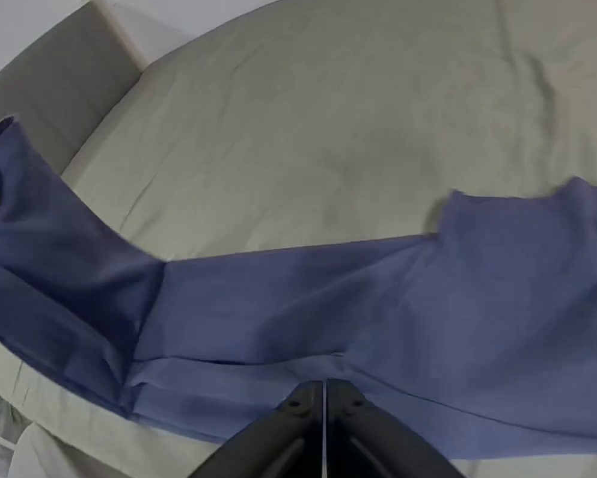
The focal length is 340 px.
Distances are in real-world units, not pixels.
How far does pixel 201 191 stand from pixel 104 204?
0.240 m

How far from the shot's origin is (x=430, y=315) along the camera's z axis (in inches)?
7.82

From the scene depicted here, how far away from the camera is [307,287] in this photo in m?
0.255

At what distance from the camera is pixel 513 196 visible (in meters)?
0.227

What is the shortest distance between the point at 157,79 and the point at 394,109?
2.686 ft

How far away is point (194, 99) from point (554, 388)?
682 millimetres

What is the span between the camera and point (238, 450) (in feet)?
0.226

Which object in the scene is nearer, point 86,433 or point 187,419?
point 187,419

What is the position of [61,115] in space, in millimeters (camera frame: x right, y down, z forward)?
(-709, -366, 822)

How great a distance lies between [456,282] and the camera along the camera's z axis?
0.671ft

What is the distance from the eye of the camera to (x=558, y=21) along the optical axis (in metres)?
0.335

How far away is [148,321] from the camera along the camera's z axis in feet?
0.970

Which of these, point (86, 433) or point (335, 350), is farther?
point (86, 433)

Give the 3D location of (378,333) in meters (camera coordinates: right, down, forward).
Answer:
(0.051, 0.060, 0.208)

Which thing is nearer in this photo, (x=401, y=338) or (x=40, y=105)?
(x=401, y=338)

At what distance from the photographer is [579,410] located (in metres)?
0.126

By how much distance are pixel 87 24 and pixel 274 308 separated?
1232 millimetres

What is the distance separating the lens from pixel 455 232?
0.225 meters

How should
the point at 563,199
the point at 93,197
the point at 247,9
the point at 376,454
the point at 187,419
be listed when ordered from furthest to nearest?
the point at 247,9
the point at 93,197
the point at 187,419
the point at 563,199
the point at 376,454

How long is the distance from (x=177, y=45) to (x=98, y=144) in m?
0.587

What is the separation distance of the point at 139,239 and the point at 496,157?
40.4cm

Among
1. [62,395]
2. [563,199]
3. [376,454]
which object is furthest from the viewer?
[62,395]

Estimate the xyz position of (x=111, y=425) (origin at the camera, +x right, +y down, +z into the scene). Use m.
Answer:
(-0.178, 0.173, 0.259)
